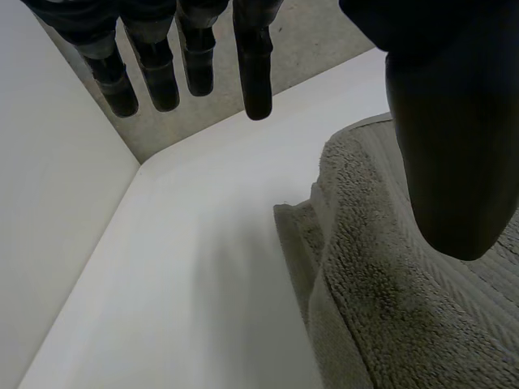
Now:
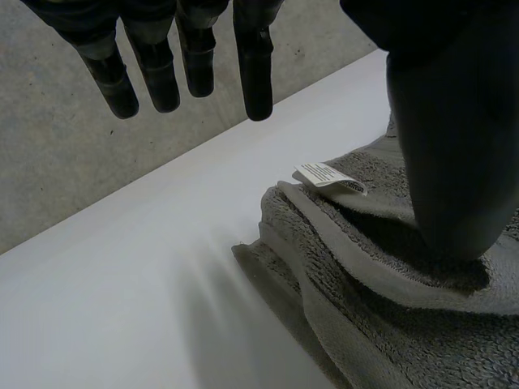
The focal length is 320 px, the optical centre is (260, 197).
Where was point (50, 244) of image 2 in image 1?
[219, 136]
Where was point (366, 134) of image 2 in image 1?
out of view
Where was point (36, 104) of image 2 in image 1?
out of view
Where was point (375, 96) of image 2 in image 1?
out of view
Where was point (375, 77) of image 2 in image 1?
out of view
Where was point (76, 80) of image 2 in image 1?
out of view
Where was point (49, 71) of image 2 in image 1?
out of view
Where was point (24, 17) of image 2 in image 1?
out of view
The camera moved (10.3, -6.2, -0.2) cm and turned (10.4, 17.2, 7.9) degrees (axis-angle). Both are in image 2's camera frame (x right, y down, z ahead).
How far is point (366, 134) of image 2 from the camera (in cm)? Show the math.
Match in image 1: out of view, so can't triangulate
Depth by eye: about 43.5 cm
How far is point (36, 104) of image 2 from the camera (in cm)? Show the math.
Match in image 1: out of view, so can't triangulate
Depth by eye: about 52.4 cm
